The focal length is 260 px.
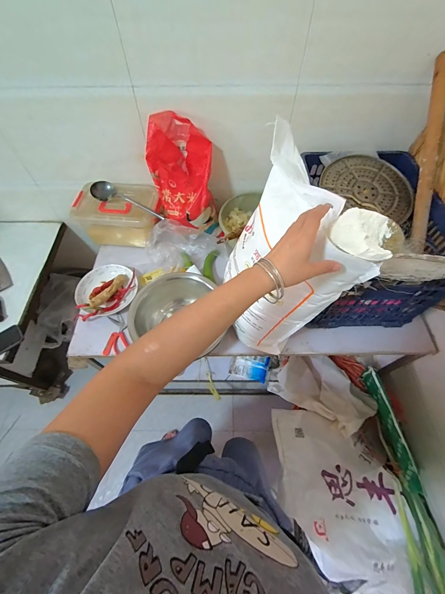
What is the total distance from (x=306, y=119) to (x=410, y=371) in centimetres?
91.1

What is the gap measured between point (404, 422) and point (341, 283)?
2.742 feet

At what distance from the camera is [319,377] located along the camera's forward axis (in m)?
1.012

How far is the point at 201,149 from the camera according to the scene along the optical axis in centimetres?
81.9

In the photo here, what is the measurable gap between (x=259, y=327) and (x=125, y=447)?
1.098 meters

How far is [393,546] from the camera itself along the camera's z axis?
744 mm

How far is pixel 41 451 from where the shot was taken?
0.734 ft

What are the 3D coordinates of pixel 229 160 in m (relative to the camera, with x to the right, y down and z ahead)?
(0.024, -0.478, 0.917)

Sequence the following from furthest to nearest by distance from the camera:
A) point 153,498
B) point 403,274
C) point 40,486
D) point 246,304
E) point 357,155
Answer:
point 357,155 > point 403,274 > point 246,304 > point 153,498 > point 40,486

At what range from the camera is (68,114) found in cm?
92.3

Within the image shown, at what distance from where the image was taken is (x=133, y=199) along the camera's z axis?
884 millimetres

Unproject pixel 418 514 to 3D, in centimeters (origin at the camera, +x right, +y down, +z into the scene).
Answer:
(58.5, 64.9, 77.8)

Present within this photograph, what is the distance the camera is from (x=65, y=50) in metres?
0.783

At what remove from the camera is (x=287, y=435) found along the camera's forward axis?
92.3 centimetres

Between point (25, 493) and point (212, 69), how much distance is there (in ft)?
3.142

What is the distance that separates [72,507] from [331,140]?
102.6cm

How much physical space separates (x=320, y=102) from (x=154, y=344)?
845 millimetres

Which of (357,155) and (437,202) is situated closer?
(437,202)

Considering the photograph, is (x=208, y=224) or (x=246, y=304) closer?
(x=246, y=304)

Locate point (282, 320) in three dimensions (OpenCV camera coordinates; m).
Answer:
(0.143, 0.057, 0.617)

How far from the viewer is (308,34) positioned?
0.638 m

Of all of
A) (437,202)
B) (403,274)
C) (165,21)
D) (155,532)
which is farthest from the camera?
(437,202)
